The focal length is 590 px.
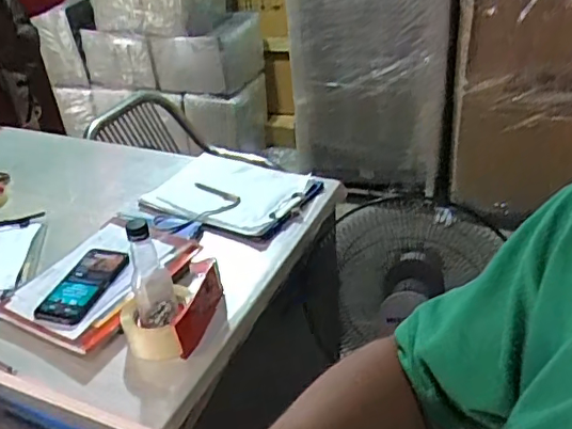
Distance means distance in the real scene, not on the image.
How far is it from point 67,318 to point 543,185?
1.675 meters

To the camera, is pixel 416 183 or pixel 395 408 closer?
pixel 395 408

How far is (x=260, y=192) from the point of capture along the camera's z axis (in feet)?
3.867

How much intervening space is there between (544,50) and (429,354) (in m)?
1.796

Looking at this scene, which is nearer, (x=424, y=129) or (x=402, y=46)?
(x=402, y=46)

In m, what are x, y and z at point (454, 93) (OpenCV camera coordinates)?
(0.628, -0.453, 2.223)

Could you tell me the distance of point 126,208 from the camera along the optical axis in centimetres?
121.7

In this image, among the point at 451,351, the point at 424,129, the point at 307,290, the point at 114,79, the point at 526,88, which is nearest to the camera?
the point at 451,351

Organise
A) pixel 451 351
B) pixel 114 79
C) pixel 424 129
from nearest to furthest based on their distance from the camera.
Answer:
pixel 451 351
pixel 424 129
pixel 114 79

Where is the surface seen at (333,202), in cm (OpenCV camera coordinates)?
(9.5, -2.5, 119.0)

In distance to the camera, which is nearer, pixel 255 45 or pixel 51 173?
pixel 51 173

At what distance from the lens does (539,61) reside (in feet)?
6.281

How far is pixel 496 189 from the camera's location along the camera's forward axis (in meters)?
2.091

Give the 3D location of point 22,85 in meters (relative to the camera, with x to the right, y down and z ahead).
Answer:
(-0.789, -0.386, 1.783)

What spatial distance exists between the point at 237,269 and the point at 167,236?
14.1 cm

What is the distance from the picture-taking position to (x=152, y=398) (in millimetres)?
807

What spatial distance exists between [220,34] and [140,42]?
404 millimetres

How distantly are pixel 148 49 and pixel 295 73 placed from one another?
695 millimetres

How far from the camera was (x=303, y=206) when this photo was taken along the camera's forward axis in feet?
3.758

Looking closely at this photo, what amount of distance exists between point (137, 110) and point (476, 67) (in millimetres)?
1122

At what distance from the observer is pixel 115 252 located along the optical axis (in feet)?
3.383

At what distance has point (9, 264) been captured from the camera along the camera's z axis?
1.071m

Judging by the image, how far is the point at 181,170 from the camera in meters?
1.272
